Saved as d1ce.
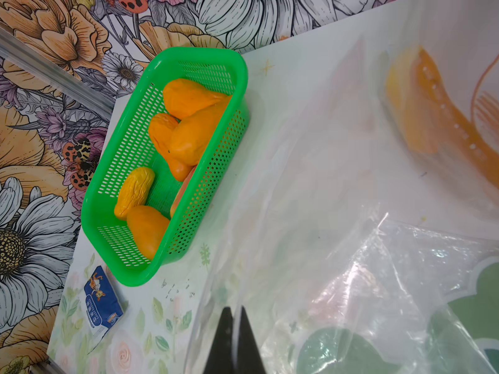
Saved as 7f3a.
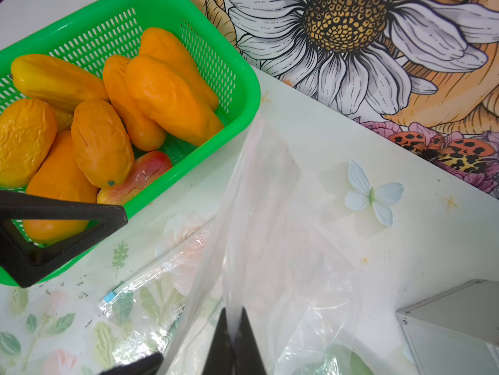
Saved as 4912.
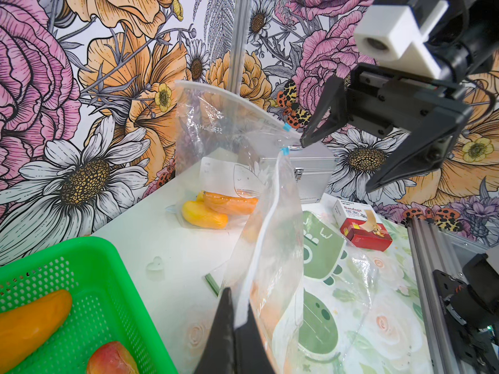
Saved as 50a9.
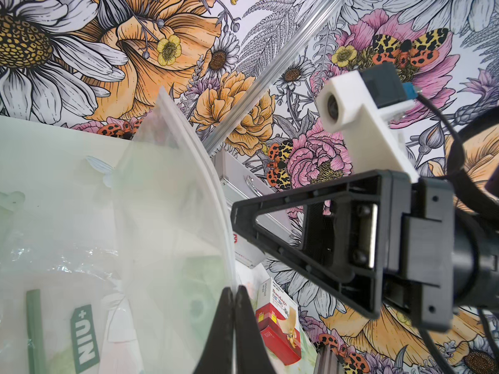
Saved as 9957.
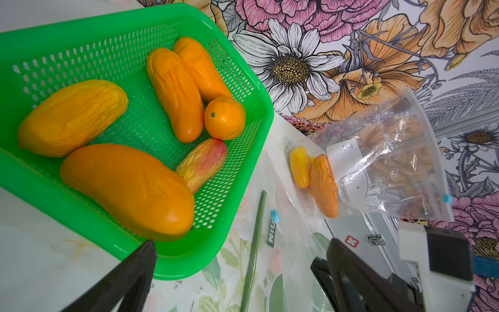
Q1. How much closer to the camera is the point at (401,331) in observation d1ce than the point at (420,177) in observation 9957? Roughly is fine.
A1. 5in

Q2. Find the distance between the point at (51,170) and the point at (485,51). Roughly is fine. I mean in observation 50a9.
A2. roughly 37in

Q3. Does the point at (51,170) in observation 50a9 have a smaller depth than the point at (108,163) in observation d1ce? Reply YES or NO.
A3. YES

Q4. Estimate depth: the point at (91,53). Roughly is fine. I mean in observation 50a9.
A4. roughly 14in

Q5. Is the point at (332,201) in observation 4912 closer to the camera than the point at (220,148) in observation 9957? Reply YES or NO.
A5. NO

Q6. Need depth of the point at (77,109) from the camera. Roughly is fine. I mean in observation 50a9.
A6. roughly 16in

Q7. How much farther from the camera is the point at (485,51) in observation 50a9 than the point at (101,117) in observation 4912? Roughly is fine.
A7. 4in

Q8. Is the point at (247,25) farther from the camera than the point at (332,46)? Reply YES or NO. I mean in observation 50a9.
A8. NO

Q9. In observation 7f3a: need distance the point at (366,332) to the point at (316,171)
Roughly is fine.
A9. roughly 10in

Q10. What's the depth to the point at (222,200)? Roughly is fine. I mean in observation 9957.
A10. roughly 10in

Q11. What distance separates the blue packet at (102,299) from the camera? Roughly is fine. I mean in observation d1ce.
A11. roughly 15in

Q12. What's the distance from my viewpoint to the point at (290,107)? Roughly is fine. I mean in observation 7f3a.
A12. roughly 16in

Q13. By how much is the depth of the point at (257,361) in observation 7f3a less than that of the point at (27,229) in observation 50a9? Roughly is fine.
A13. 8in

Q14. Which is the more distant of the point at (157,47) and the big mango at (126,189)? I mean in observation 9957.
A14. the point at (157,47)

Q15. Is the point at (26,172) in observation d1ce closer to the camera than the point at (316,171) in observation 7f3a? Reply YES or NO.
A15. NO

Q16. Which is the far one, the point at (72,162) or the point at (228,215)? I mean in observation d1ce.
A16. the point at (72,162)

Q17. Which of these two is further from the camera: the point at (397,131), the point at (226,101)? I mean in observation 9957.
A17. the point at (397,131)

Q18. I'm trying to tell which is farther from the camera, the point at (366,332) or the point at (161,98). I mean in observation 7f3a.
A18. the point at (366,332)

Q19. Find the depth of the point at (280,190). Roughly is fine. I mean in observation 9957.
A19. roughly 19in

